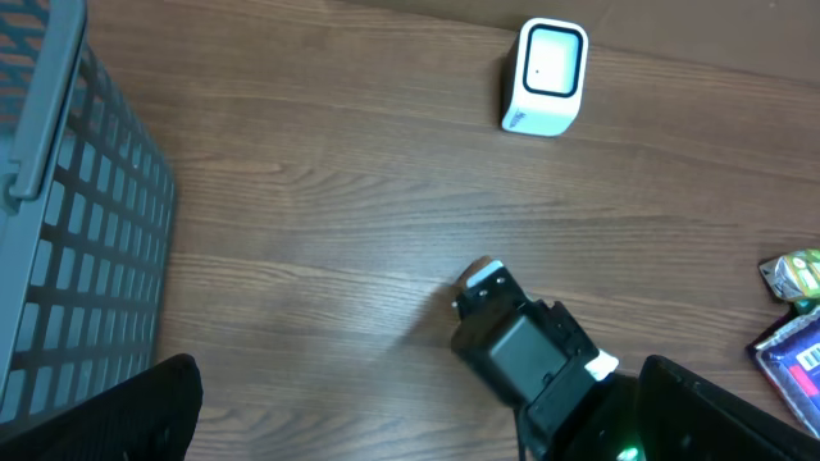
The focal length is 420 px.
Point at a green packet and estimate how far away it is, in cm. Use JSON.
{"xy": [789, 273], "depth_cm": 52.5}
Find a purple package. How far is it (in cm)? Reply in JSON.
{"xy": [784, 351], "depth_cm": 50.7}
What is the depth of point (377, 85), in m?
0.558
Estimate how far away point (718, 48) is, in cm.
60.3
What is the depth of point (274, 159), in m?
0.517
